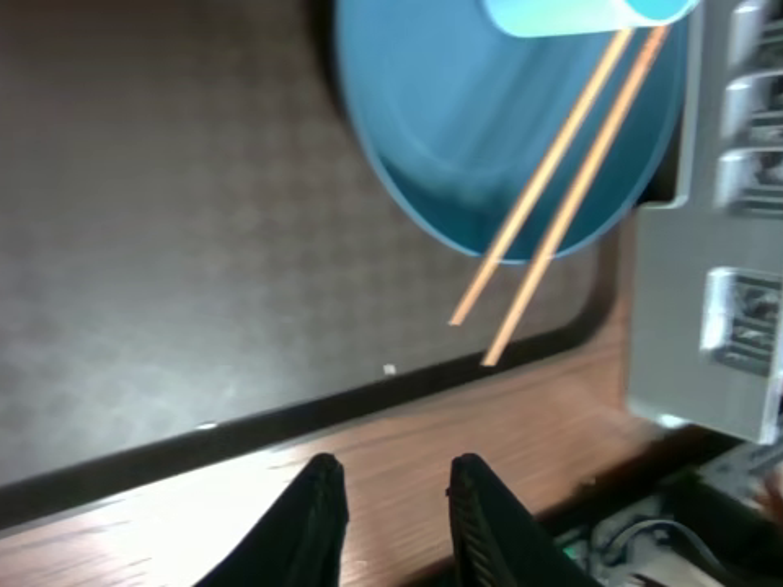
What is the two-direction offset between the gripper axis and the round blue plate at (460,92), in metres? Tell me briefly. It's 0.037 metres right and 0.045 metres up.
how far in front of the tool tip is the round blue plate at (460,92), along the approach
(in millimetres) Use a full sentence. Measured along the approach axis, the fingertips are short of the round blue plate at (460,92) by 224 millimetres.
